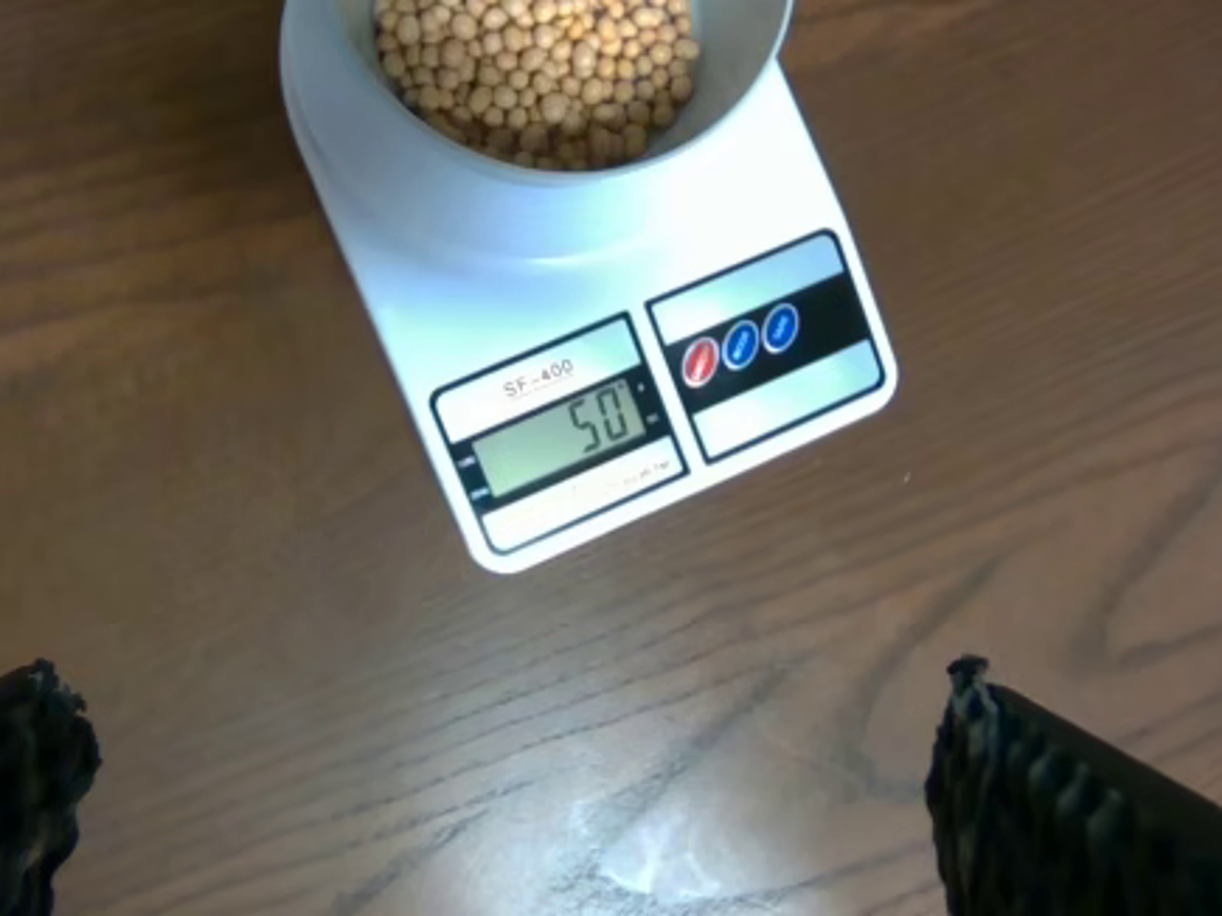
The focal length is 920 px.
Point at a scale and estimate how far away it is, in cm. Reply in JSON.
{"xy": [633, 341], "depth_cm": 28.5}
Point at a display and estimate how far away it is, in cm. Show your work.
Position in the image: (588, 422)
Edges: (485, 469), (632, 407)
Span in pixels = √((632 - 485)² + (469 - 407)²) = 160 px
Physical span ≈ 5.0 cm
Distance from the camera = focal length × physical span / span in pixels = 920 × 5.0 / 160 = 28.8 cm
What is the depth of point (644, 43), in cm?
26.5
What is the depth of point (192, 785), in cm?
28.3
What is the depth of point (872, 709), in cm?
30.7
